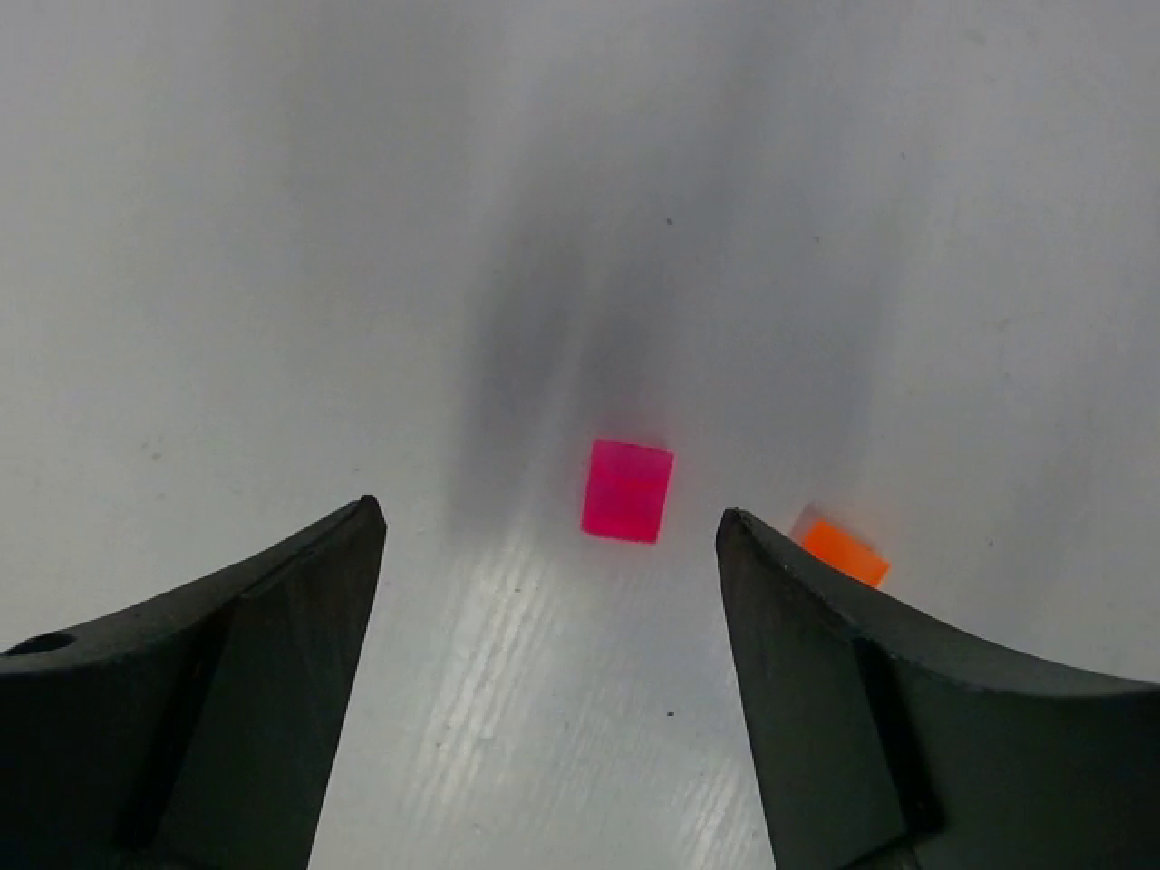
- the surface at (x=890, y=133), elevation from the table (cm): 0.0
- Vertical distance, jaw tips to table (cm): 9.1
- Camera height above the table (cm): 23.8
